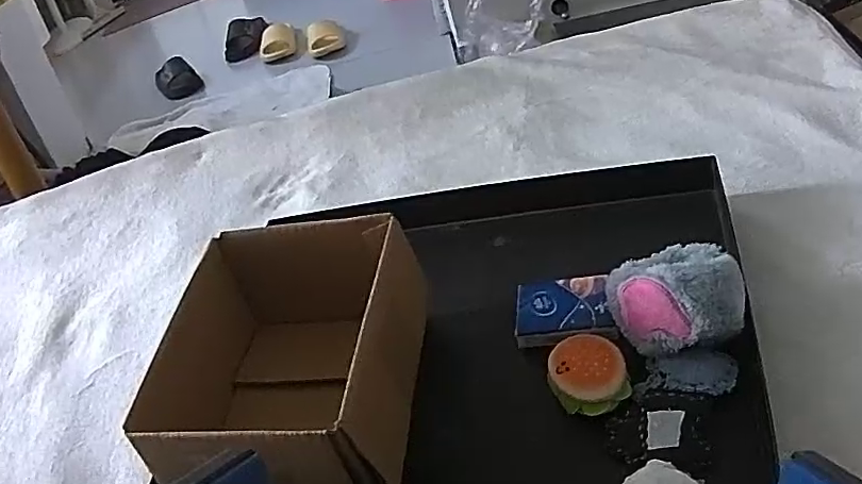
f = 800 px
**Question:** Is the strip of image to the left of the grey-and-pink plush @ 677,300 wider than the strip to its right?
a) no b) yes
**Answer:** b

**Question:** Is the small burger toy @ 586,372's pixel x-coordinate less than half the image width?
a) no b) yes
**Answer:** a

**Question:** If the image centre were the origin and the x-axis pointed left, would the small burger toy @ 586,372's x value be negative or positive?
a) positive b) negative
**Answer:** b

